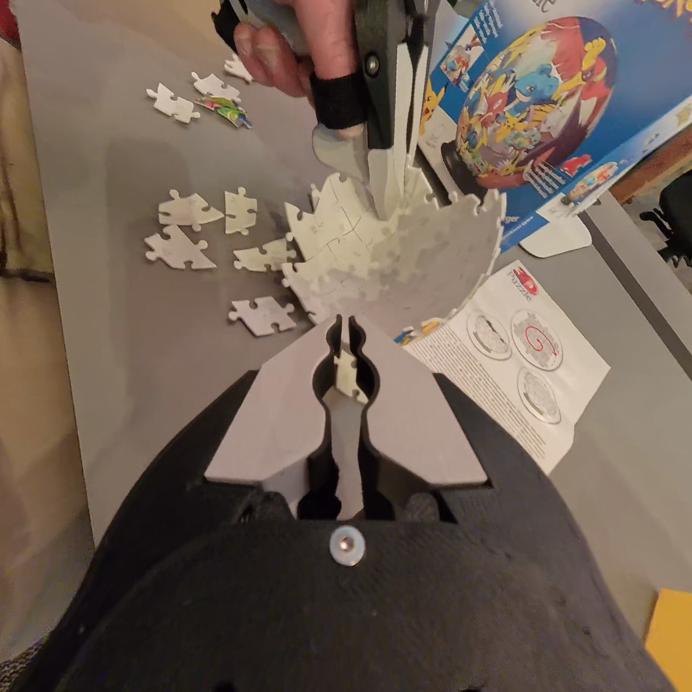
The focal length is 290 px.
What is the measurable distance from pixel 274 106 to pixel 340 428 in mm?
310

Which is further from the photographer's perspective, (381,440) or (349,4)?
(349,4)

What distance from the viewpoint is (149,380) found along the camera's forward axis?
15.5cm

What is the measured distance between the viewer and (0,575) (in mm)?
141

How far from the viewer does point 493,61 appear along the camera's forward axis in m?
0.261

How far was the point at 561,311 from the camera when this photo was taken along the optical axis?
1.039 ft

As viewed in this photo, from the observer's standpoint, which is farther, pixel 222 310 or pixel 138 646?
pixel 222 310

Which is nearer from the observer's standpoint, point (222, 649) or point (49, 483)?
point (222, 649)

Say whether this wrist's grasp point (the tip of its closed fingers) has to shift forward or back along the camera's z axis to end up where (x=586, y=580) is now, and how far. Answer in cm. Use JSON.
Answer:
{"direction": "back", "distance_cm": 10.4}

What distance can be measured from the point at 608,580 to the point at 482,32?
45.8 cm

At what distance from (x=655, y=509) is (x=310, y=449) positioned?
344 mm

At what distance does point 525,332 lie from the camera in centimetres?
28.0

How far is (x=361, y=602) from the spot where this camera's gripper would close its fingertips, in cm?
12.1

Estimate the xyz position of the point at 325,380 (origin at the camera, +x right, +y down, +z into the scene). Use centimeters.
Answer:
(-0.7, 1.2, 10.4)

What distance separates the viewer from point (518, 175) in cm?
25.9

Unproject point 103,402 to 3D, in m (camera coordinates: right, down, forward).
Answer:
(-0.121, 0.028, 0.144)

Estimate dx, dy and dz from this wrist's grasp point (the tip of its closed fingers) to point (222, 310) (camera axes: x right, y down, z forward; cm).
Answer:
(-7.9, -0.8, 3.2)

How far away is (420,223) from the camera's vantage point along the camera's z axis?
0.199 metres

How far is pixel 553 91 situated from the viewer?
0.234m

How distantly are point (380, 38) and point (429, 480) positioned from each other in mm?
172

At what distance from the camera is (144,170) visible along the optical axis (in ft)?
0.668

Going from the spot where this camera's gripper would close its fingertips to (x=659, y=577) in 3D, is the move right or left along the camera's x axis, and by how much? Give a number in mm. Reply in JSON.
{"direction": "right", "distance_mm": 237}

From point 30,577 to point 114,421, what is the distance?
96mm

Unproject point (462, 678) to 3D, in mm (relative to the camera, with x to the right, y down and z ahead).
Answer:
(15, 43, 37)

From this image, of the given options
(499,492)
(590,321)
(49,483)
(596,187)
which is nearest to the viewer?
(499,492)

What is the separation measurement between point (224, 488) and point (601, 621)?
69mm

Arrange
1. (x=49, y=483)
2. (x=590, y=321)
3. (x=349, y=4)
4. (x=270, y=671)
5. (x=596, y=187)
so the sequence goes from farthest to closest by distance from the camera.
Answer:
(x=590, y=321), (x=596, y=187), (x=49, y=483), (x=349, y=4), (x=270, y=671)
